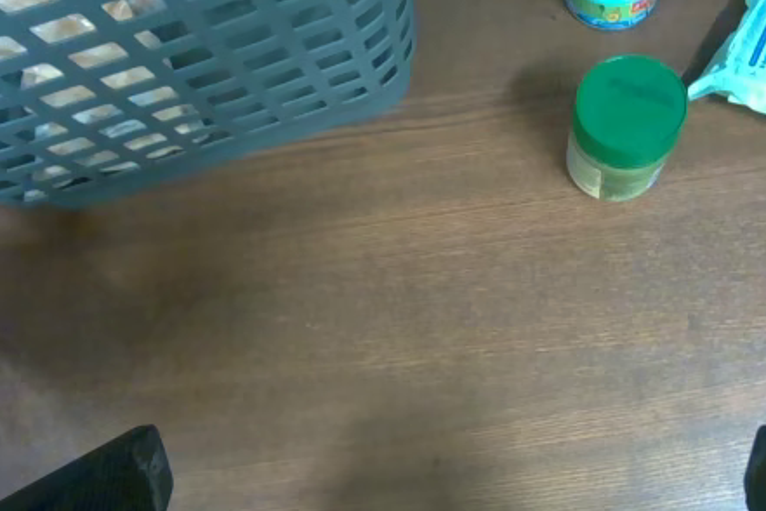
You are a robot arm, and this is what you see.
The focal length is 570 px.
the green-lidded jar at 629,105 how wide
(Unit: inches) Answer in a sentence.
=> The width across the green-lidded jar at 629,105 works out to 2.4 inches.
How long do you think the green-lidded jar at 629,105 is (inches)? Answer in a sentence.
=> Measured along its longest side, the green-lidded jar at 629,105 is about 3.8 inches.
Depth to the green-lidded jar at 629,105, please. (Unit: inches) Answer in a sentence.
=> The distance between the lens and the green-lidded jar at 629,105 is 13.2 inches.
